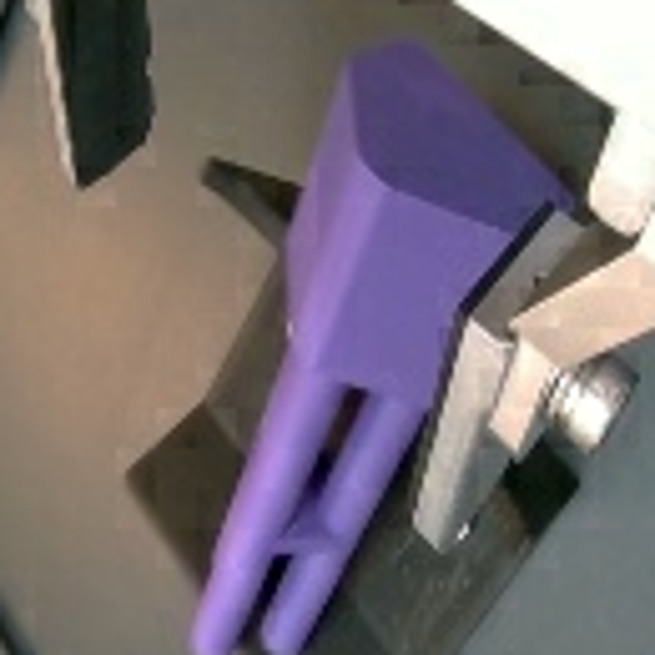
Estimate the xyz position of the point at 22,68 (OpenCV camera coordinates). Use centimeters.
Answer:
(-14.2, -9.1, 36.3)

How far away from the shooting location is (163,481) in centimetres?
29.5

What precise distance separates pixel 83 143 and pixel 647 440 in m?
0.186

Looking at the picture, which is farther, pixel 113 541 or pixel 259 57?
pixel 113 541

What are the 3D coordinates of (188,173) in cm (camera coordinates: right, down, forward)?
(-5.7, -4.7, 32.5)

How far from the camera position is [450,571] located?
0.272m

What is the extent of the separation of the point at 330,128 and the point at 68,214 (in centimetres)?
20.1

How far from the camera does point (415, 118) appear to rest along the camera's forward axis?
18.1cm

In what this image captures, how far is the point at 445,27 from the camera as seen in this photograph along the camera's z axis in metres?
0.281

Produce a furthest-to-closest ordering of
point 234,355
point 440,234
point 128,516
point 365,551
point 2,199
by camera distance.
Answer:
point 2,199 → point 128,516 → point 234,355 → point 365,551 → point 440,234

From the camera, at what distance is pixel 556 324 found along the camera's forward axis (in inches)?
3.96

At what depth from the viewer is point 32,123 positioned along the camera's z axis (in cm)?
36.1

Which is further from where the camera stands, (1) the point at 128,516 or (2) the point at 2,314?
(2) the point at 2,314

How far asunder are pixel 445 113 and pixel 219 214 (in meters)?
0.149

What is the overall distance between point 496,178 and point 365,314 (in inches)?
1.39

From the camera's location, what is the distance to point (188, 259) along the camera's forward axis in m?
0.325

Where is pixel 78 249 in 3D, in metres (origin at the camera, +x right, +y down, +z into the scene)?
(-0.113, -0.027, 0.350)

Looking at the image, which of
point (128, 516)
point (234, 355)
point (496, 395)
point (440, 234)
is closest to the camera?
point (496, 395)

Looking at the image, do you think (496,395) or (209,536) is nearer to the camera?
(496,395)

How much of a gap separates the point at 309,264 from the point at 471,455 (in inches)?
2.84

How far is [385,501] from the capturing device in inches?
11.12

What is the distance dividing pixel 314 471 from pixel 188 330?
10.4 cm

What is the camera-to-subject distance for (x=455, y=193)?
169 millimetres
